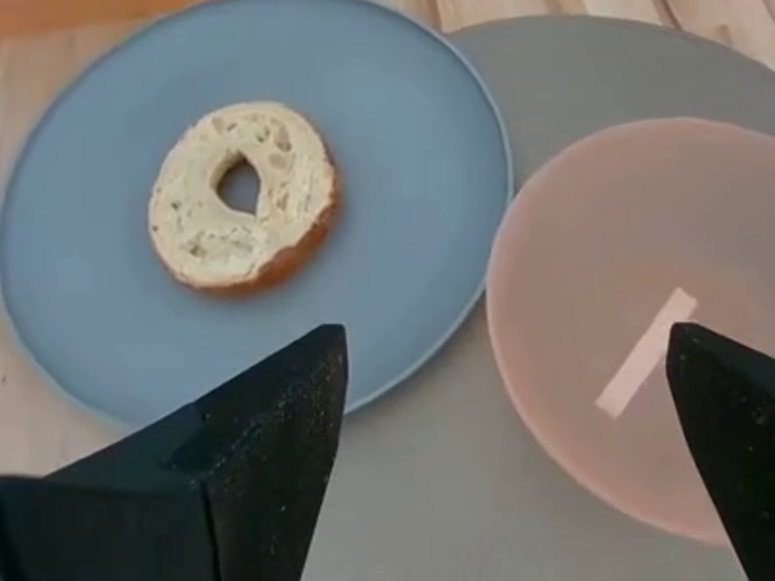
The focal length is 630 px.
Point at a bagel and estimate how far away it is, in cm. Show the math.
Pixel: (233, 252)
Opposite edges: (170, 271), (313, 129)
Size in the image = sqrt((313 - 170)^2 + (271 - 129)^2) = 202 px
Actual size ≈ 10.2 cm
Depth = focal length * actual size / size in the image = 630 * 10.2 / 202 = 31.8 cm
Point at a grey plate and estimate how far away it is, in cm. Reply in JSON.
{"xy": [139, 342], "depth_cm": 30.0}
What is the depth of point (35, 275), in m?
0.31
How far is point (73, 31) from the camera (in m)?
0.40
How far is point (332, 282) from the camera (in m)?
0.31
